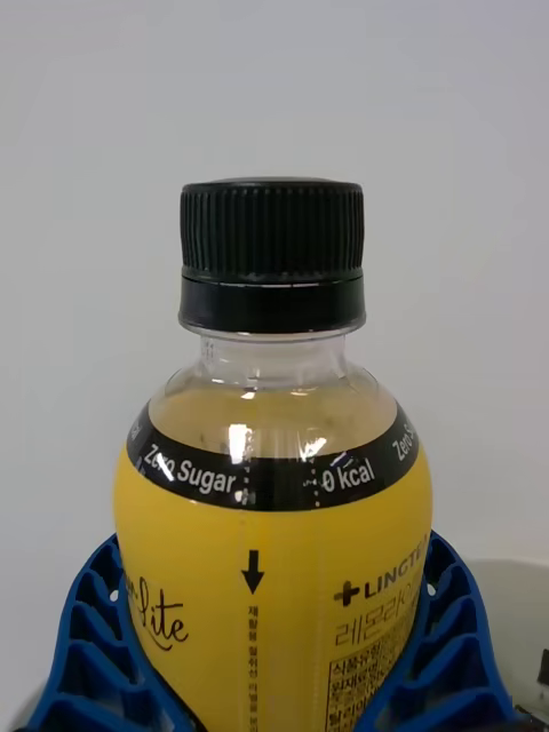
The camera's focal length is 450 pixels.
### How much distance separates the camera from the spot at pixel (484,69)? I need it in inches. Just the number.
12

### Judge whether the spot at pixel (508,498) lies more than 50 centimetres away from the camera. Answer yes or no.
no

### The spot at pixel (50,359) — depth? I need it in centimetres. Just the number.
36

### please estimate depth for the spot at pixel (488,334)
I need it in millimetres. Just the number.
312

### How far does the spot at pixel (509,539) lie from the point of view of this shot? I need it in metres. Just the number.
0.33

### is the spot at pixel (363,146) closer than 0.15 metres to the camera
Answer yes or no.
no

